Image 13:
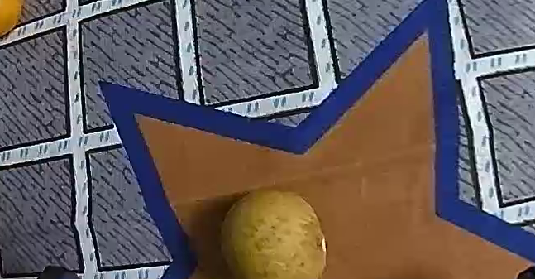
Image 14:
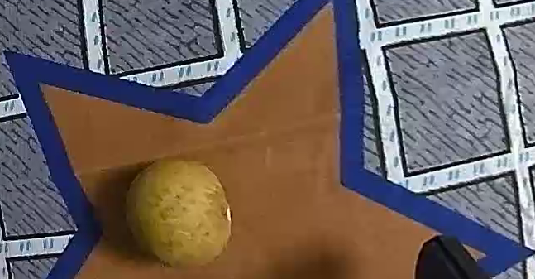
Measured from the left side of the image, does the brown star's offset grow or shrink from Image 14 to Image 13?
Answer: grow
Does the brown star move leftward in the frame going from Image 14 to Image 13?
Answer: no
